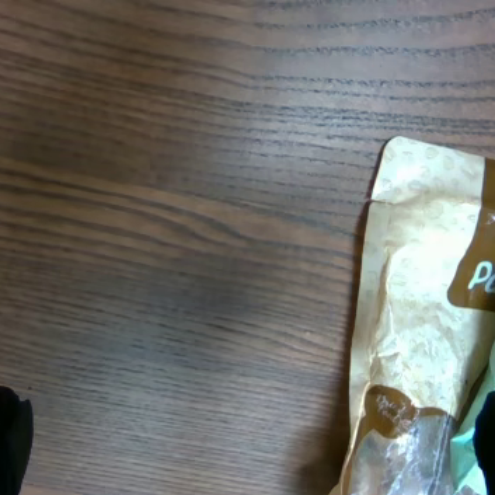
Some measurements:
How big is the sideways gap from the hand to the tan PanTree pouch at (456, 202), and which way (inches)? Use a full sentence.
To be in line with the tan PanTree pouch at (456, 202), the fingertips should slide 3.5 in to the right.
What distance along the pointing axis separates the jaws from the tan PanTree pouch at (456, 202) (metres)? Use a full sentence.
Along the tool axis, the tan PanTree pouch at (456, 202) sits beyond the tool tip by 0.107 m.
